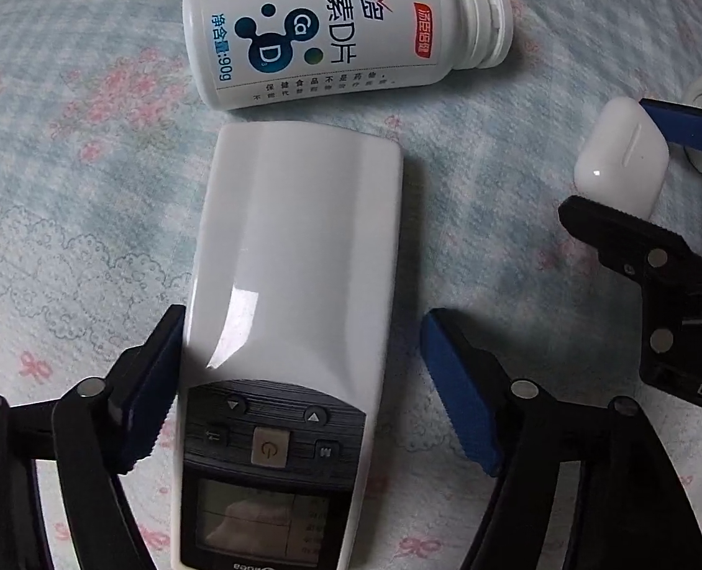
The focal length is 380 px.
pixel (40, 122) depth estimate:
13 centimeters
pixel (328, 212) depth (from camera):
12 centimeters
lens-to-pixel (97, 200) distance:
13 centimeters
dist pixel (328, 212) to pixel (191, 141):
7 centimeters
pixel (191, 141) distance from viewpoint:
13 centimeters
